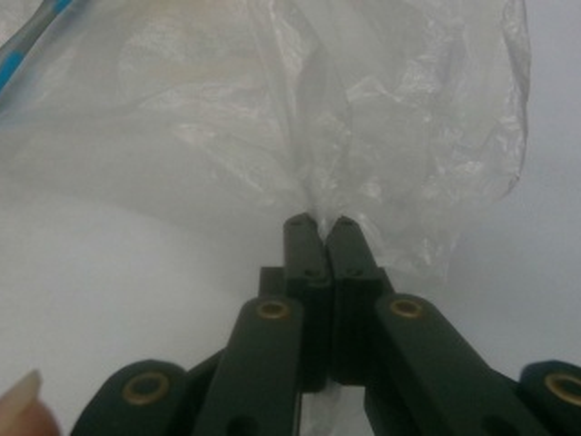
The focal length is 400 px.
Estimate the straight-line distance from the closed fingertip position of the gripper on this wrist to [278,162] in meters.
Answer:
0.070

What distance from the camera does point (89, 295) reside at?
0.523ft

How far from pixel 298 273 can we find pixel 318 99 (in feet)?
0.302

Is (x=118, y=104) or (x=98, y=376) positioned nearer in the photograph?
(x=98, y=376)

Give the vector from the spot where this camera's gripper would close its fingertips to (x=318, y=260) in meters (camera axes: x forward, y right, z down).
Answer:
(-0.025, 0.000, 0.003)

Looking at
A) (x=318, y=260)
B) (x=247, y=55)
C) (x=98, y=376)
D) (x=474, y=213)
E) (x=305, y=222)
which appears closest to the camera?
(x=318, y=260)

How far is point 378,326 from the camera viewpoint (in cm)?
6.9

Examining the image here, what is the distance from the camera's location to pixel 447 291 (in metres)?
0.160

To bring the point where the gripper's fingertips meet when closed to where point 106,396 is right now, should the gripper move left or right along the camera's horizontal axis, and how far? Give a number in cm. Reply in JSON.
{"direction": "left", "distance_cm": 3.1}

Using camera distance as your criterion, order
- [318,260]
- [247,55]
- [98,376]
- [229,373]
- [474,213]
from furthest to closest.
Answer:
[247,55] → [474,213] → [98,376] → [318,260] → [229,373]

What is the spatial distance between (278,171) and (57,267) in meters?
0.102

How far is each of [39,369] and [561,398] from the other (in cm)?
16.7

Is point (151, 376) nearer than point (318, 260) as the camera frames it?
Yes

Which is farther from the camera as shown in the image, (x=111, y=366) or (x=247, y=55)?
(x=247, y=55)

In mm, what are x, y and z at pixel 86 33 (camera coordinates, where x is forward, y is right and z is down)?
(206, -108, -98)

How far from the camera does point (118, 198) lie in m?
0.175

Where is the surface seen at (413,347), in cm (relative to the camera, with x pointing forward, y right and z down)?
(6.1, 1.9, 2.0)

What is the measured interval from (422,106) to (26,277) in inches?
7.07

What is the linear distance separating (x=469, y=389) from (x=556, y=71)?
0.685ft

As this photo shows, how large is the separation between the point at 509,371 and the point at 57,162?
212 mm

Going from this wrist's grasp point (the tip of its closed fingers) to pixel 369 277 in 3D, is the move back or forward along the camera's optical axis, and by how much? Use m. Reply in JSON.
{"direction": "back", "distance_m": 0.033}

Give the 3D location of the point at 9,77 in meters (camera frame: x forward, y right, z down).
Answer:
(0.197, -0.143, -0.072)

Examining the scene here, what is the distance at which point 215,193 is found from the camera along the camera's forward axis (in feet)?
0.576

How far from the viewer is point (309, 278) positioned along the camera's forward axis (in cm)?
8.1

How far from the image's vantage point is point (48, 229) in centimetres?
17.0

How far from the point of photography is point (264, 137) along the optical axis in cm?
17.9

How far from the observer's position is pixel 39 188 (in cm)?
17.7
